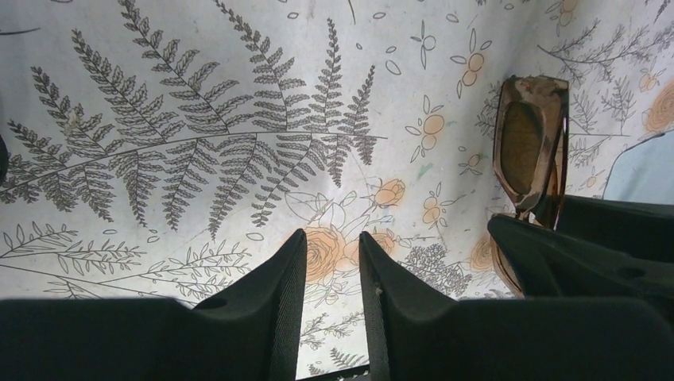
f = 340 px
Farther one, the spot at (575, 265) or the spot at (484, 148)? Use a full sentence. Of the pair the spot at (575, 265) and the spot at (484, 148), the one farther out is the spot at (484, 148).
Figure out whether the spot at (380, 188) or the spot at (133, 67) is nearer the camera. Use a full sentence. Comparing how far the spot at (133, 67) and the spot at (380, 188) are from the camera, the nearer is the spot at (133, 67).
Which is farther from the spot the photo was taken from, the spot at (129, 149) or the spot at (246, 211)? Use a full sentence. Comparing the spot at (129, 149) with the spot at (246, 211), the object at greater depth is the spot at (246, 211).
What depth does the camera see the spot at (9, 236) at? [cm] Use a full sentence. The spot at (9, 236) has a depth from the camera of 13.1 cm.
